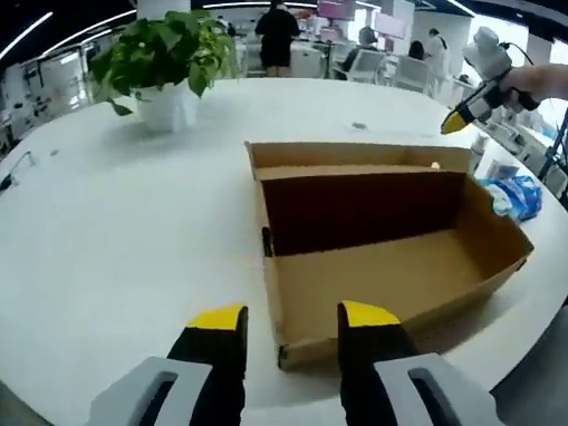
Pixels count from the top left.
1. Depth to the spot at <365, 42>, please. (in cm)
The image puts the spot at <365, 42> at a depth of 190.2 centimeters.
2. Please report the distance between the lens and the spot at <241, 47>. (in cm)
The spot at <241, 47> appears at a camera distance of 249.9 centimeters.
3. How far does the camera sit from the spot at <105, 305> (cm)?
The camera depth at the spot at <105, 305> is 19.6 centimeters.
